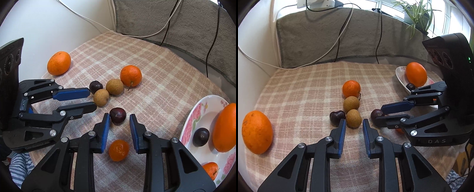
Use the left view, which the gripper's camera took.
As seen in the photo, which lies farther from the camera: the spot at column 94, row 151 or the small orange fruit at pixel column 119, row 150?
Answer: the small orange fruit at pixel column 119, row 150
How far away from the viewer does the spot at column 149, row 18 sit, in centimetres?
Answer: ~18.9 centimetres
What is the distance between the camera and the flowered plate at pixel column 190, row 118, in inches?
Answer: ~3.2 inches
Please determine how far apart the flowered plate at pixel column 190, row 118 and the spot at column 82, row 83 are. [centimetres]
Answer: ~19.7 centimetres
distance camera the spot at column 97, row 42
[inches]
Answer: ~10.8 inches
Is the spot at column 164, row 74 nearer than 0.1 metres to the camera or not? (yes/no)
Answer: no
